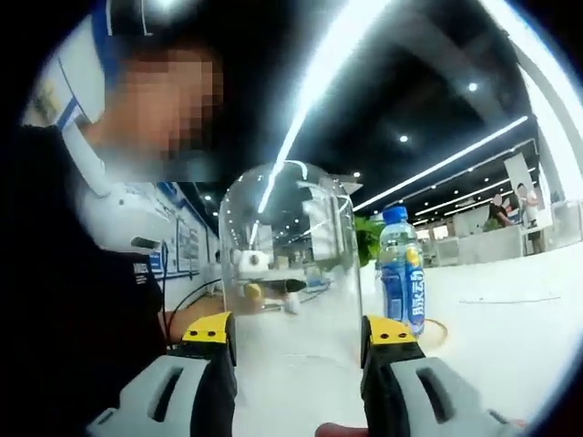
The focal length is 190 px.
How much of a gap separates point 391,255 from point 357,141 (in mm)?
3180

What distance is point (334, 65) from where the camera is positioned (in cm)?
162.9

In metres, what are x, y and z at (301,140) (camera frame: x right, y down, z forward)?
(0.040, -1.371, 2.967)

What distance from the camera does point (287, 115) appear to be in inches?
94.84

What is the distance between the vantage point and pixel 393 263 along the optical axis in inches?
9.71

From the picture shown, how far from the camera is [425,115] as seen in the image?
2.16 meters

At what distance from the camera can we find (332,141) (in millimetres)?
2989

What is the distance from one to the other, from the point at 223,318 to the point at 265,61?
7.946 feet

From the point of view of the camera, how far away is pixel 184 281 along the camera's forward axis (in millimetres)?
3264

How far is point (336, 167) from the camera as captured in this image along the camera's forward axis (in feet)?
12.09

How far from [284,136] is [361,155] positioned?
1.46 metres

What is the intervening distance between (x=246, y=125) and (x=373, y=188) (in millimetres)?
3240

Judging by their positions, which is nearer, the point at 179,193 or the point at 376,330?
the point at 376,330

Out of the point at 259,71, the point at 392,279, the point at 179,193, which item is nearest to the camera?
the point at 392,279

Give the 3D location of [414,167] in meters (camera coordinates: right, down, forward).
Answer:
(2.464, -1.220, 3.472)

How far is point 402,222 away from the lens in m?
0.26

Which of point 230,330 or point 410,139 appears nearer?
point 230,330
